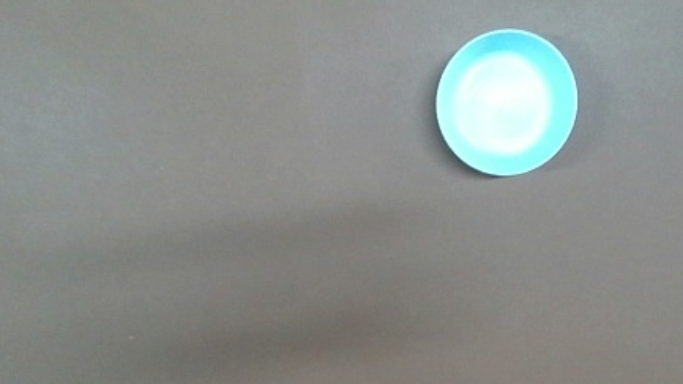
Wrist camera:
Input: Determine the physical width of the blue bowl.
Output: 12.2 centimetres
